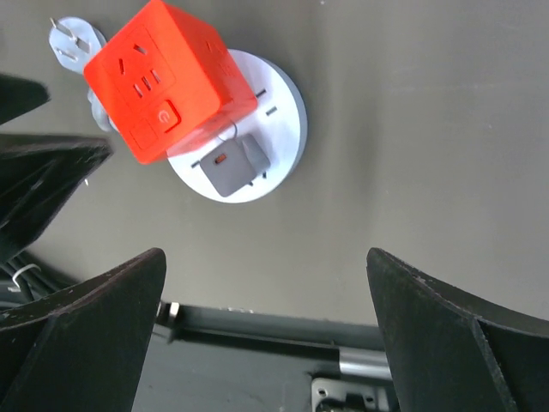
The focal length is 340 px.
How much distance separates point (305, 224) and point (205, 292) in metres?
0.12

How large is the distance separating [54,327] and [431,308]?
92 mm

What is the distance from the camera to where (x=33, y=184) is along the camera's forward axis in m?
0.17

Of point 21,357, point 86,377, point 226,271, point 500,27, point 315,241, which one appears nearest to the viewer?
point 21,357

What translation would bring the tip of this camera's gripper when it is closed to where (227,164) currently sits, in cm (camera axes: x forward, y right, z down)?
(4.8, -2.4, -4.6)

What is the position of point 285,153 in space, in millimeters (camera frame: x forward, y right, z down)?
(219, 7, -36)

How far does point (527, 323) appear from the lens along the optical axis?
71 millimetres

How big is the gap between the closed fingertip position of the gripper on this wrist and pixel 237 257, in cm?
14.3

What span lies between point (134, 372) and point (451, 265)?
220 mm

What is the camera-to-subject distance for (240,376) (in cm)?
32.3

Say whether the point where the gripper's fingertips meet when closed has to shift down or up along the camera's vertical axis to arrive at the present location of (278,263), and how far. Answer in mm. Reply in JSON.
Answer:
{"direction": "down", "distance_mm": 25}

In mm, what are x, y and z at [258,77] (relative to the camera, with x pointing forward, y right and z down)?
(209, -10, -82)

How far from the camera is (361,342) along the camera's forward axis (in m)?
0.29

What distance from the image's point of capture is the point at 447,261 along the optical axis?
0.24m

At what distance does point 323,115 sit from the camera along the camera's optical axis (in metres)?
0.24

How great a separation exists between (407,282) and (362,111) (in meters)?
0.15

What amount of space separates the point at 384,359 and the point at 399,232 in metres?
0.12

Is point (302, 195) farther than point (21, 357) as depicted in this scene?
Yes

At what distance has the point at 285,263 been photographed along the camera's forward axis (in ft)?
0.91

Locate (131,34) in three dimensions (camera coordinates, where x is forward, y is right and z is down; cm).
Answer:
(16.1, -6.9, -8.4)

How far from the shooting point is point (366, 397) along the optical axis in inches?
11.23

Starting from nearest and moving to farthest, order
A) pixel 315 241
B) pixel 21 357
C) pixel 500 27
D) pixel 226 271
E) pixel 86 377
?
pixel 21 357 → pixel 86 377 → pixel 500 27 → pixel 315 241 → pixel 226 271

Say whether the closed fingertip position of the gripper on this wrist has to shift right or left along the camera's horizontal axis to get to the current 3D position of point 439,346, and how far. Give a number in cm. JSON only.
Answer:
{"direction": "right", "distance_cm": 4.6}

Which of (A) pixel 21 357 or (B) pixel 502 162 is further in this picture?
(B) pixel 502 162

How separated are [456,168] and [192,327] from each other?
0.896 feet

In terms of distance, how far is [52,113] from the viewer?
292mm

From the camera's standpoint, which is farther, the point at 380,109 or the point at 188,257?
the point at 188,257
